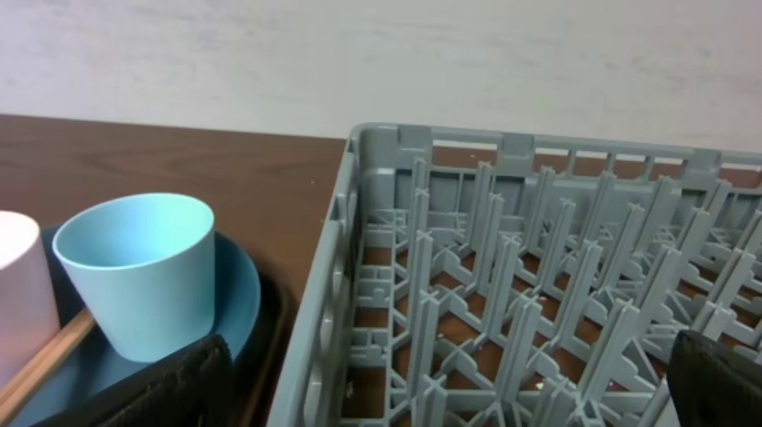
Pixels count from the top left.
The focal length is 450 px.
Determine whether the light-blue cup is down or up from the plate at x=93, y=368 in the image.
up
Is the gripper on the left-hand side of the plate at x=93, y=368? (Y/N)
N
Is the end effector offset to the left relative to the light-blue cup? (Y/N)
N
